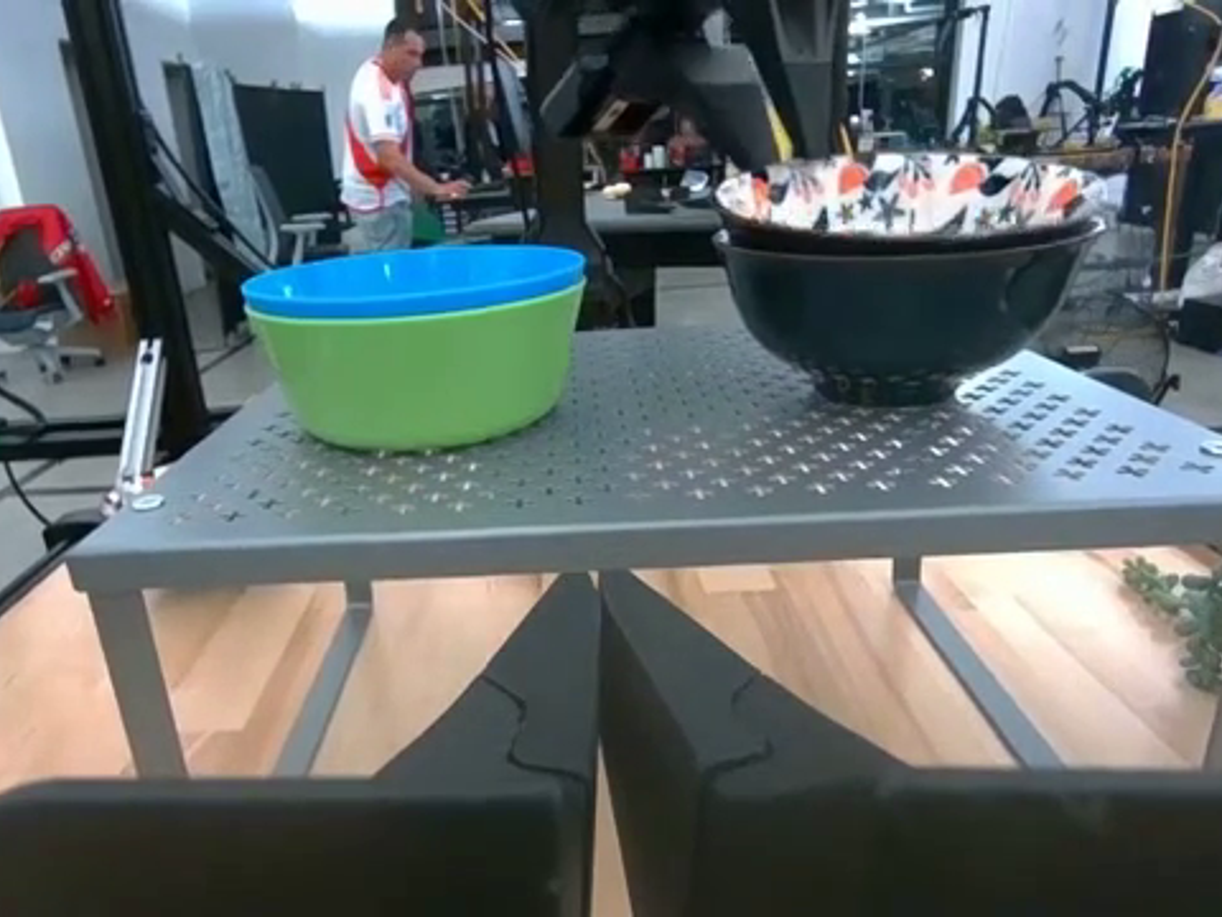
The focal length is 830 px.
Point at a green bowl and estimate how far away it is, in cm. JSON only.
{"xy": [444, 380], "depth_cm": 24.8}
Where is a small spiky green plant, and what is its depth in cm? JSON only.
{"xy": [1197, 599], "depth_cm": 39.9}
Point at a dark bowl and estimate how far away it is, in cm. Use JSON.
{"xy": [892, 322], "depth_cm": 23.3}
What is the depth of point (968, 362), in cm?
24.3
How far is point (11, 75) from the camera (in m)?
4.359
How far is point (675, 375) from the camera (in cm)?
33.1
